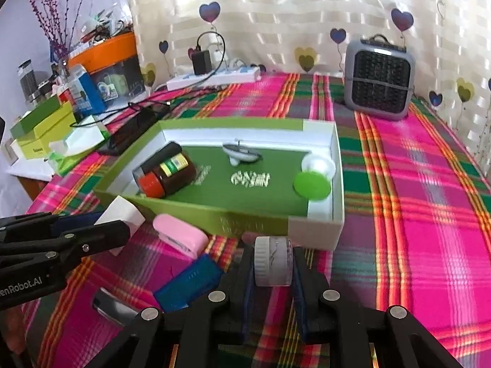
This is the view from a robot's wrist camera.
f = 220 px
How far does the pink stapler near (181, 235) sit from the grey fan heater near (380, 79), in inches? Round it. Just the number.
13

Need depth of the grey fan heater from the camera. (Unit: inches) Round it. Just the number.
11

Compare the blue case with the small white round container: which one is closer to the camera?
small white round container

